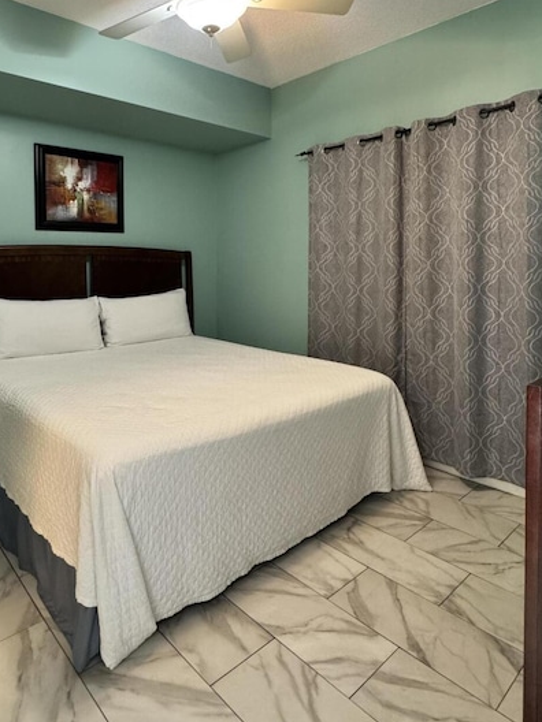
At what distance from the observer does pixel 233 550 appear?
5.98 ft

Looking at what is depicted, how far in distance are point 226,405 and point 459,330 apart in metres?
1.51

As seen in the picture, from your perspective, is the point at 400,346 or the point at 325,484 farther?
the point at 400,346

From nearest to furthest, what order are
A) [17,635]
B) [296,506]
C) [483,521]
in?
[17,635] < [296,506] < [483,521]

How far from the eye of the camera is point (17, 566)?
6.42 ft

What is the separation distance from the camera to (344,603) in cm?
191

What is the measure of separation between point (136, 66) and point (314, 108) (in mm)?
1328

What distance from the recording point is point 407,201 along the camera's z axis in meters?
2.79

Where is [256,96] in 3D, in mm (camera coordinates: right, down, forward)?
(-111, -2061, 3270)

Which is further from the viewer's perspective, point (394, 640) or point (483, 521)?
point (483, 521)

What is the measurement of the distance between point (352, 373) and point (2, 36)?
2516mm

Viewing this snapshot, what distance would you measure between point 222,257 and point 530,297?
8.12ft

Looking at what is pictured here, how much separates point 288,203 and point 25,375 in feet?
7.56

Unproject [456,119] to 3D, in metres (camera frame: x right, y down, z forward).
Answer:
(1.02, -1.36, 2.53)

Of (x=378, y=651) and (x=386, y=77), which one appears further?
(x=386, y=77)

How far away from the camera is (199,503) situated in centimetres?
165

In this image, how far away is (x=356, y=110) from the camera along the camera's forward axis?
2.95 m

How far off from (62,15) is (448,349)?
288cm

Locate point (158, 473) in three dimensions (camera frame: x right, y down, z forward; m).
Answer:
(-0.37, 0.34, 1.51)

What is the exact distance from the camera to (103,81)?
2.37 m

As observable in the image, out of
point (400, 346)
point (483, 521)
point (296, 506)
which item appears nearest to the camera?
point (296, 506)

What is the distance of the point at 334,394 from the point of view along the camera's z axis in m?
2.15

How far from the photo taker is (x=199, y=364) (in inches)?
103
